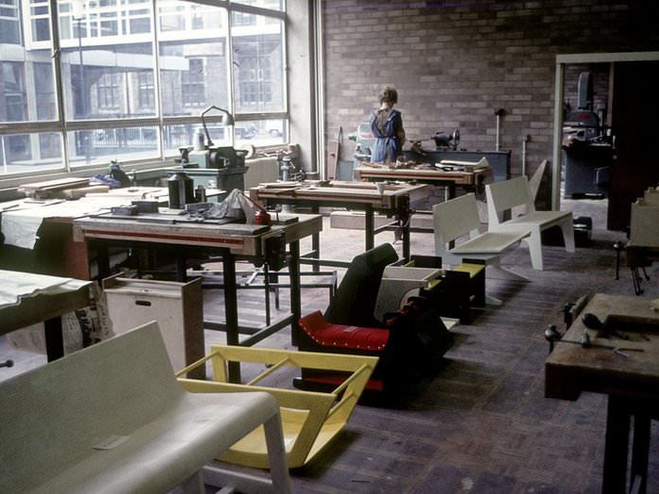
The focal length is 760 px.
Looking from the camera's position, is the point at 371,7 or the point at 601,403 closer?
the point at 601,403

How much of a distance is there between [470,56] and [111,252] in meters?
5.22

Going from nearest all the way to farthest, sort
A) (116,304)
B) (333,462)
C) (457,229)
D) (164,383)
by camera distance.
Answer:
(164,383) → (333,462) → (116,304) → (457,229)

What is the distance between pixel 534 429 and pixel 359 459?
0.88 m

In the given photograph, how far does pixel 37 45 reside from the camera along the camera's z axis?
6547 mm

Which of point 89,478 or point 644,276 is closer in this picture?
point 89,478

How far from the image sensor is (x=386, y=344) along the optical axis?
3.83 m

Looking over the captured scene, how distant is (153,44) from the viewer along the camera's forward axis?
791 centimetres

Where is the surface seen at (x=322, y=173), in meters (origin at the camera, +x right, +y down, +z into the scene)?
(-0.09, -1.01, 10.43)

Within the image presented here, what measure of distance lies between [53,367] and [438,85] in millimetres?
7858

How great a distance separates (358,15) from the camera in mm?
9869

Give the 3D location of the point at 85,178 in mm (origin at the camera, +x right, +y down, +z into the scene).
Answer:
(-2117, -593, 6632)

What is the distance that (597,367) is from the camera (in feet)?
6.13

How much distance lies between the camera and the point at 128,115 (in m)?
7.72

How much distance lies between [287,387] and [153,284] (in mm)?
914

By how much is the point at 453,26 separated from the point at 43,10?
484 cm

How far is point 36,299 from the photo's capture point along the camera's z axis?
2976mm

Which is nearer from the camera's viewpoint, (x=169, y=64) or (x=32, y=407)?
(x=32, y=407)

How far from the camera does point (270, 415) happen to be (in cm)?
252

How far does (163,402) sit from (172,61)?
20.9ft

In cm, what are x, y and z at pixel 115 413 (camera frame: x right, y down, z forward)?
(-68, 53, 245)

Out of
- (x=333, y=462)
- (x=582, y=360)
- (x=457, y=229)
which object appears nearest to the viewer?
(x=582, y=360)

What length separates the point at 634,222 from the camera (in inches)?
132
